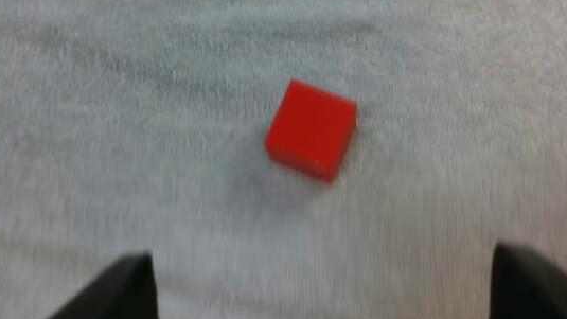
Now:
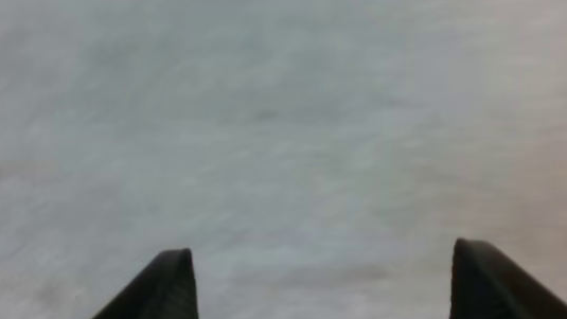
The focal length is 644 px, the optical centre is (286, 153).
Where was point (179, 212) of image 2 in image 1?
out of view
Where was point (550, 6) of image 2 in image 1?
out of view
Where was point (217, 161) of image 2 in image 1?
out of view
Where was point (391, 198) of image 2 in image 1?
out of view
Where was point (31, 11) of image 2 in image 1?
out of view
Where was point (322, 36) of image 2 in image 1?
out of view
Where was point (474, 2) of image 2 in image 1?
out of view
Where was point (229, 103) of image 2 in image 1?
out of view
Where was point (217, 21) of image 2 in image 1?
out of view
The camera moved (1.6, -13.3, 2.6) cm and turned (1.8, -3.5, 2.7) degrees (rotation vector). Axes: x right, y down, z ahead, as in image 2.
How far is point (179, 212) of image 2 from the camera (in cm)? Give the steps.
Same point in image 1: out of view, so can't triangulate
Depth: about 40.4 cm
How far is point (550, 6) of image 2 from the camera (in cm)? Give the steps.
Same point in image 1: out of view, so can't triangulate
Depth: about 41.1 cm
